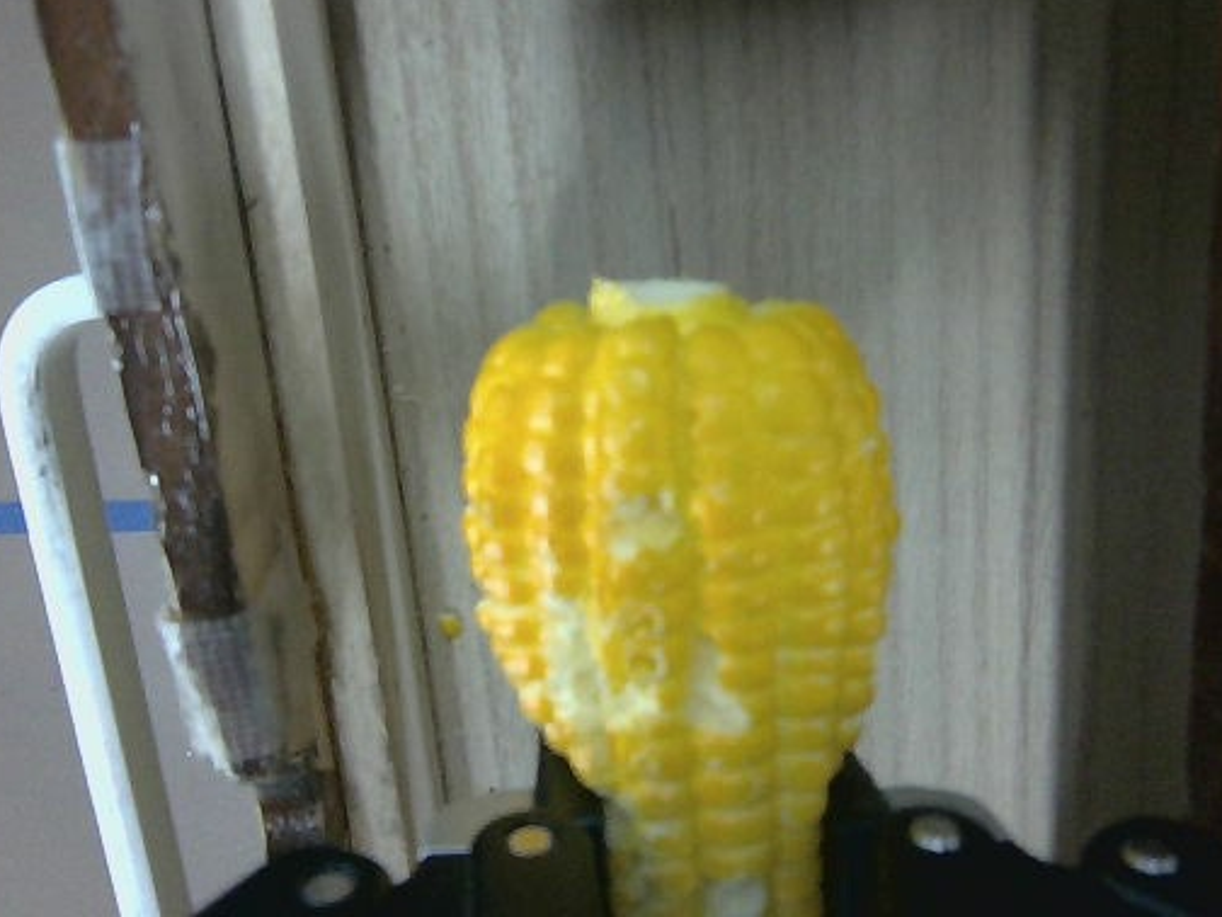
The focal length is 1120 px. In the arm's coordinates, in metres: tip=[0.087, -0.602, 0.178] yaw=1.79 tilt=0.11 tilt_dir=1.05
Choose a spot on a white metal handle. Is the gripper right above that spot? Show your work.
White metal handle: pixel (40, 384)
Going straight down, the gripper lands at: (680, 742)
Offset right in the image ≈ -0.096 m
Offset up in the image ≈ 0.049 m
Image right, in the arm's axes = (cos(yaw), sin(yaw)) = (cos(1.79), sin(1.79)) = (-0.217, 0.976)
Image up, in the arm's axes = (-sin(yaw), cos(yaw)) = (-0.976, -0.217)
Move = offset right * image right + offset up * image up = -0.096 * (-0.217, 0.976) + 0.049 * (-0.976, -0.217) = (-0.027, -0.104) m
Target = tip + move = (0.087, -0.602) + (-0.027, -0.104) = (0.060, -0.706) m
Distance to move = sqrt((-0.027)^2 + (-0.104)^2) = 0.107 m
Lined up (within 0.02 m)? 0.107 >= 0.02, so no
